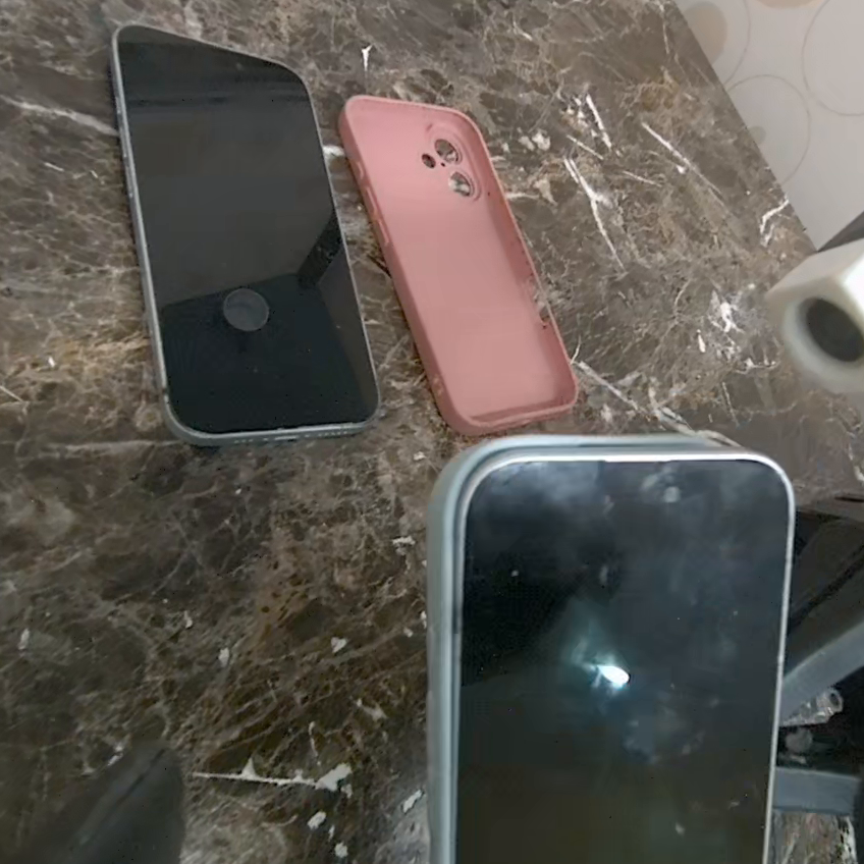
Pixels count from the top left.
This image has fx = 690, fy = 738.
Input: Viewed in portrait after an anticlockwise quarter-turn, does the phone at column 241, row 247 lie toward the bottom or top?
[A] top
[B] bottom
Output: [B]
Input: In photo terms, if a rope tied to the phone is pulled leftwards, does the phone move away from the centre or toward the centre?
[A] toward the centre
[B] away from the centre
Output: [B]
